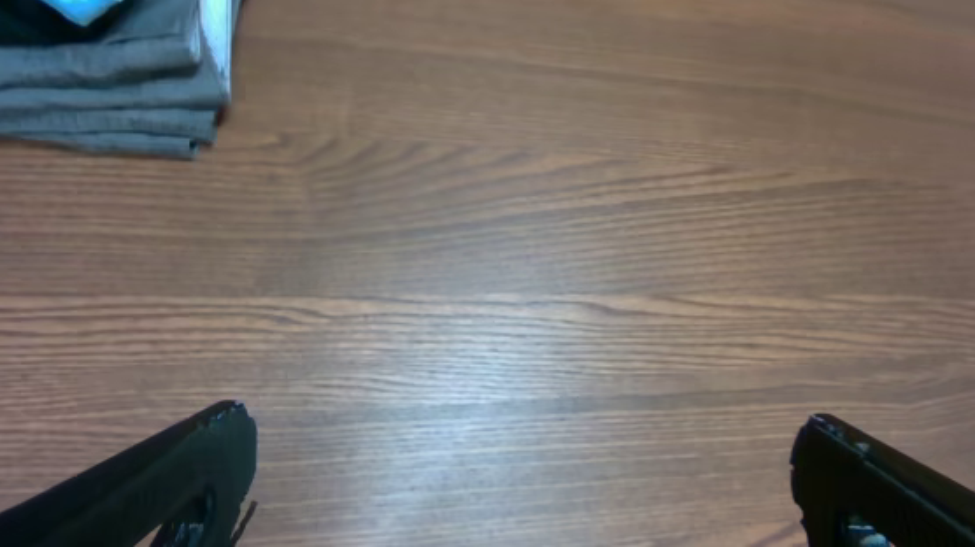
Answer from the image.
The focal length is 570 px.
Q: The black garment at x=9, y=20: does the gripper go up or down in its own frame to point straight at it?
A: Up.
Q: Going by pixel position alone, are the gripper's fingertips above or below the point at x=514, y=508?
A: Above.
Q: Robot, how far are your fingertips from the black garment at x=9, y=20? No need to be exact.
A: About 39 cm.
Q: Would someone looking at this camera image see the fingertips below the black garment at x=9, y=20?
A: Yes.
